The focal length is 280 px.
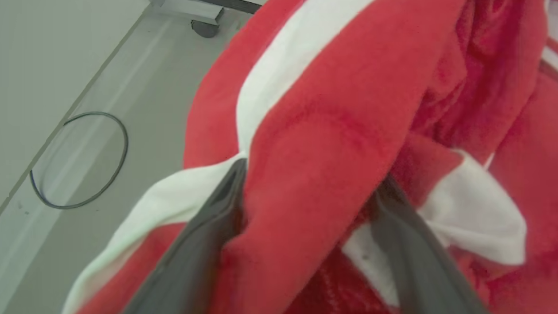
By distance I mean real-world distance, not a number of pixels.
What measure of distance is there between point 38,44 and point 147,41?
190 mm

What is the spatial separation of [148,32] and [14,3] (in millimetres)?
213

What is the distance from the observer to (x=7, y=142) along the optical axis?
0.533 metres

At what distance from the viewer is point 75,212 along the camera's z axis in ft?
1.926

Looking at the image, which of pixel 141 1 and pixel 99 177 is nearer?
pixel 99 177

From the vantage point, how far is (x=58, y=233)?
56.8 cm

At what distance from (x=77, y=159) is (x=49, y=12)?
0.970 ft

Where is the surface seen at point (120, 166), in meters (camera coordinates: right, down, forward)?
(-0.311, 0.019, 0.571)

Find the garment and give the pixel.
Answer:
(452,111)

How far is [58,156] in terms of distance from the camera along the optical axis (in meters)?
0.649

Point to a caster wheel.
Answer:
(204, 27)

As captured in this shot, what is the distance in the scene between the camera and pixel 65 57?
22.94 inches

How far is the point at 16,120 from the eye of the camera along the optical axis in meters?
0.540

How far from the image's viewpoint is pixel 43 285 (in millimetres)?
515

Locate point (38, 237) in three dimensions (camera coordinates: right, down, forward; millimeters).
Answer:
(-482, 162, 575)

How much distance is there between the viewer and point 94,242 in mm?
542

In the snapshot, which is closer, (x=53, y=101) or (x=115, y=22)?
(x=53, y=101)

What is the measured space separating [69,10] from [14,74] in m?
0.160
